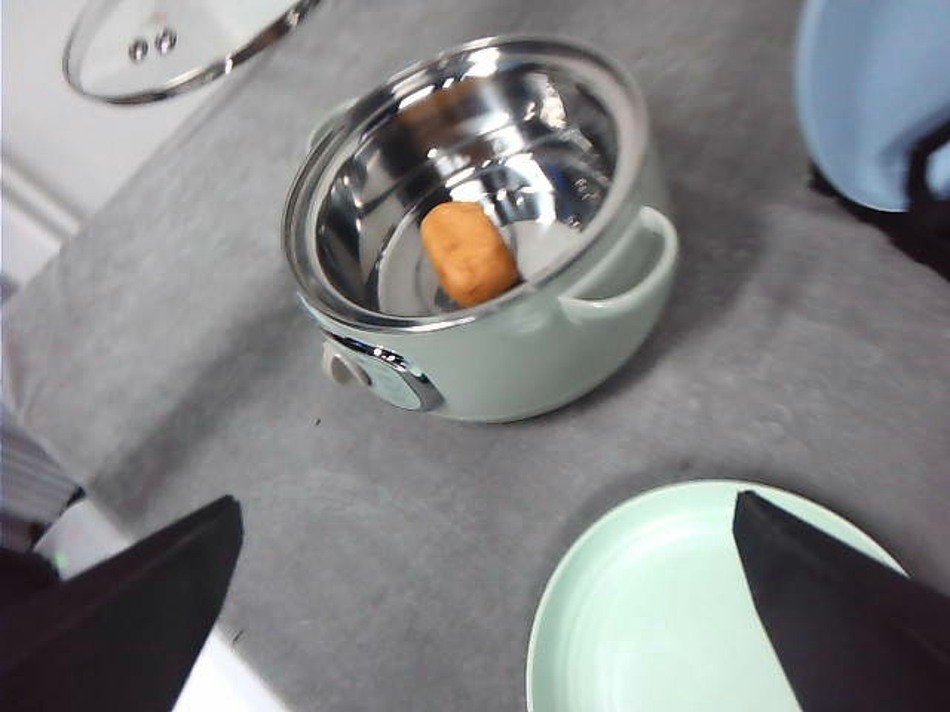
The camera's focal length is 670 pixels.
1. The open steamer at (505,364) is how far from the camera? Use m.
0.377 m
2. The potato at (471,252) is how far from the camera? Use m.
0.423 m
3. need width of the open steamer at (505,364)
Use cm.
22.1 cm
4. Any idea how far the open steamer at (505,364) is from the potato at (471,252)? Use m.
0.086 m
